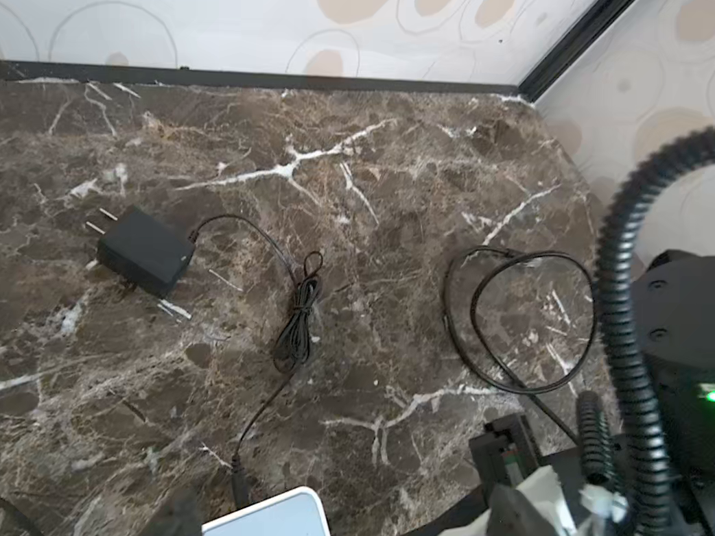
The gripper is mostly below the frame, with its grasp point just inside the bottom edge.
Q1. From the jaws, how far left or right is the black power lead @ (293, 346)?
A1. 33 mm left.

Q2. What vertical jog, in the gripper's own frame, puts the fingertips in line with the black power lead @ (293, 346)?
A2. 120 mm down.

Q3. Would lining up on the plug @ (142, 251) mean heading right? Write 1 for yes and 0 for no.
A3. 0

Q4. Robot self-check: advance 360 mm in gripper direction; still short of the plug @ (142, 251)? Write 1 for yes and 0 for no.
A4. 0

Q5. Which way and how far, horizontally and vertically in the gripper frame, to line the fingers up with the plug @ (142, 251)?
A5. 123 mm left, then 42 mm down.

